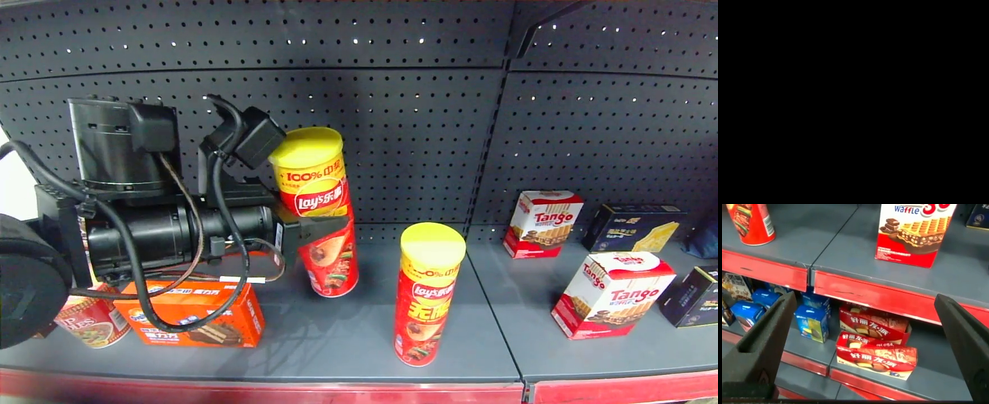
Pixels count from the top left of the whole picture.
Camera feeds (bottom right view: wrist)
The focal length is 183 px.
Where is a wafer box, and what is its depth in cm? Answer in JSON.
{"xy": [913, 229], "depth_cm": 27.5}
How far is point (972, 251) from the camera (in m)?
0.356
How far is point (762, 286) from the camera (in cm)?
69.5
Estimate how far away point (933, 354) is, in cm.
65.1
